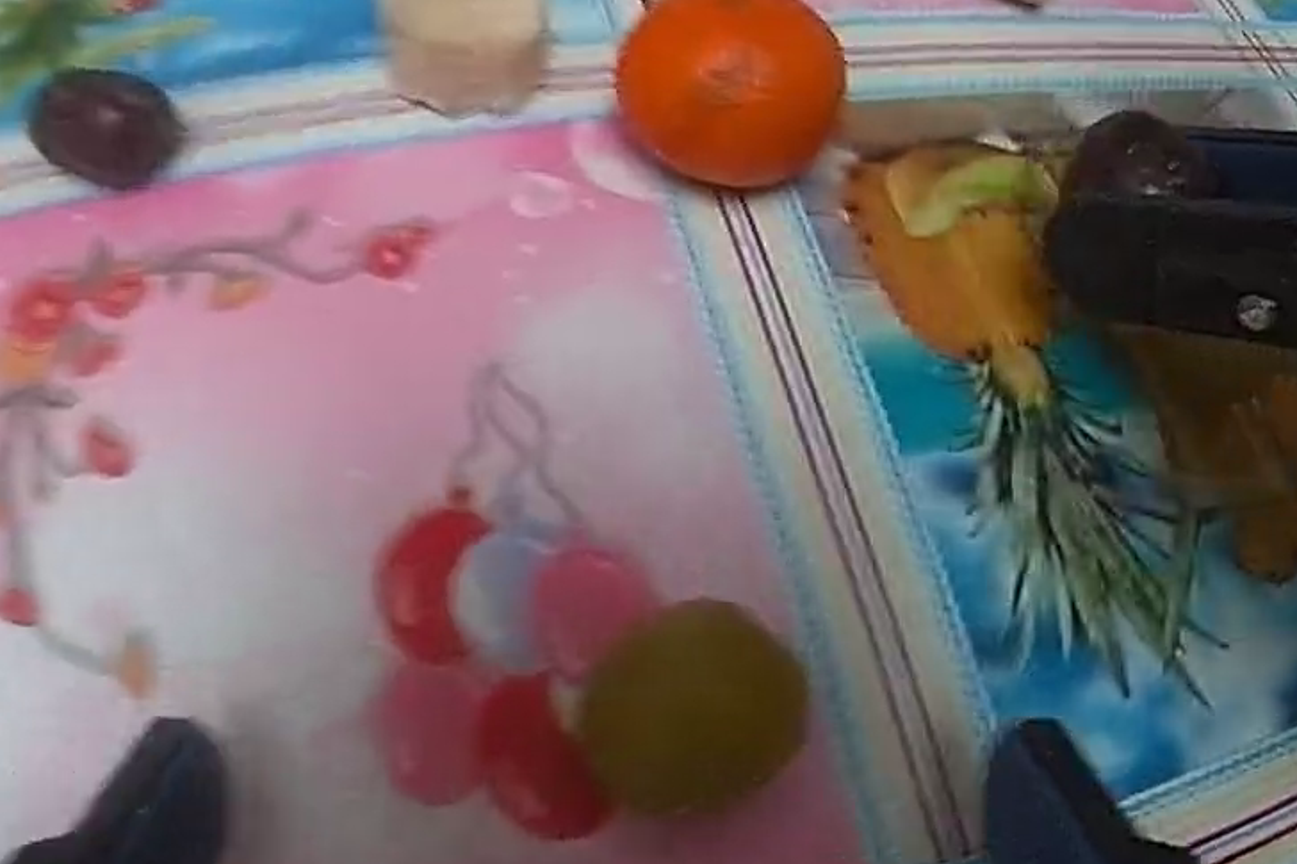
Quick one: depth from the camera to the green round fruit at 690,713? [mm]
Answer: It's 114 millimeters away.
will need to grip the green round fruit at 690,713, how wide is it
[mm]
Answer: About 25 millimeters.
